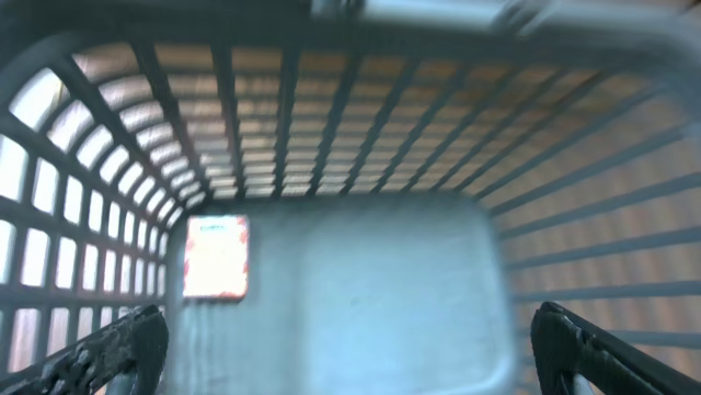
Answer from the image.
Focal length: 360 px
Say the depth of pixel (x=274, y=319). 34cm
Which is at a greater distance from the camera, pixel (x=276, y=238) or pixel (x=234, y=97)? Pixel (x=276, y=238)
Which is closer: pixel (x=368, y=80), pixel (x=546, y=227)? Pixel (x=368, y=80)
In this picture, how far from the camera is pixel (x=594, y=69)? 24cm
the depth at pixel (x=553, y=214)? 34cm
